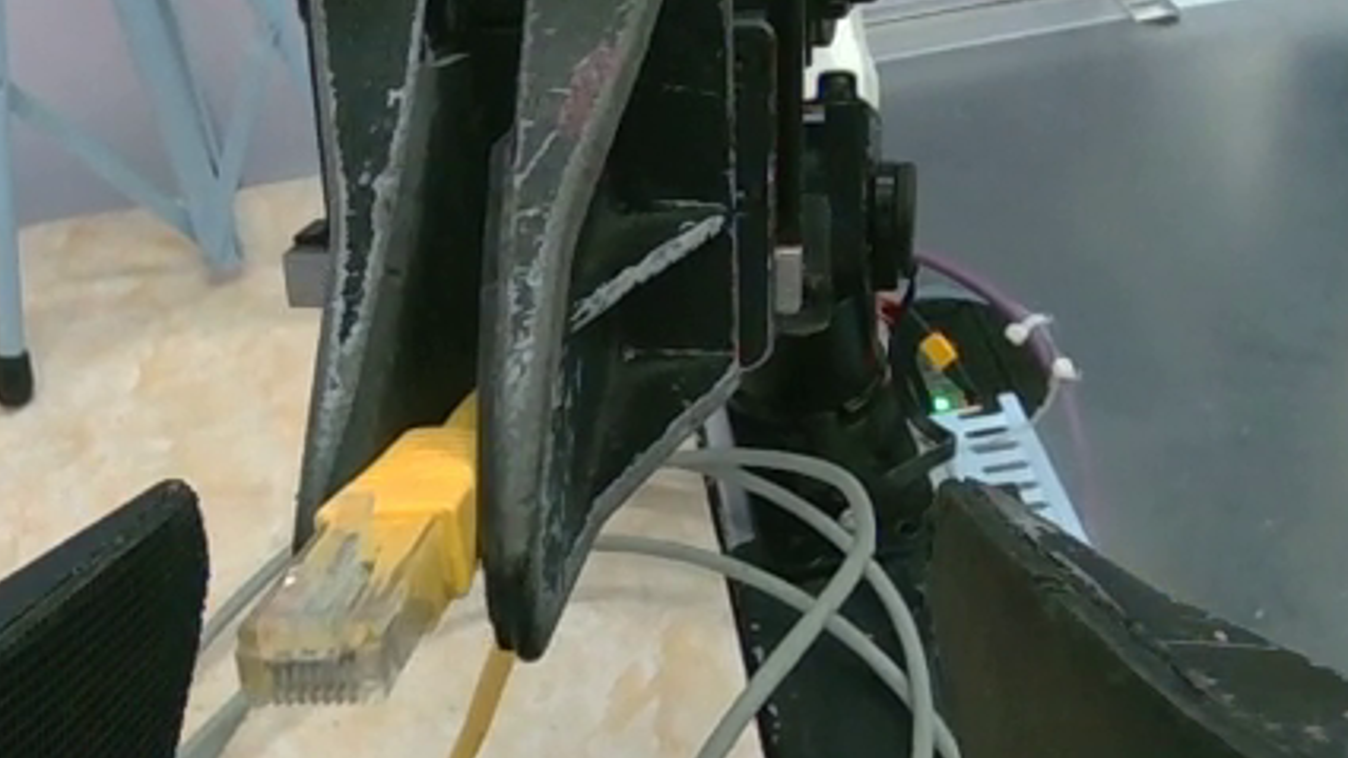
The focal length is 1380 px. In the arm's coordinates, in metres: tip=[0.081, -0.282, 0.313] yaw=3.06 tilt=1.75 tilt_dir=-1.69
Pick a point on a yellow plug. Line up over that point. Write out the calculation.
Yellow plug: pixel (382, 569)
Spot straight below the gripper: (567, 517)
Error right in the picture ≈ -0.011 m
Error up in the picture ≈ -0.028 m
Picture right, in the arm's axes = (cos(yaw), sin(yaw)) = (cos(3.06), sin(3.06)) = (-0.997, 0.082)
Picture up, in the arm's axes = (-sin(yaw), cos(yaw)) = (-0.082, -0.997)
Move = error right × picture right + error up × picture up = -0.011 × (-0.997, 0.082) + (-0.028) × (-0.082, -0.997) = (0.013, 0.027) m
Goal = tip + move = (0.081, -0.282) + (0.013, 0.027) = (0.094, -0.255) m
Distance to move = √(0.013² + 0.027²) = 0.030 m
Lined up before the move (within 0.02 m)? 0.030 ≥ 0.02, so no
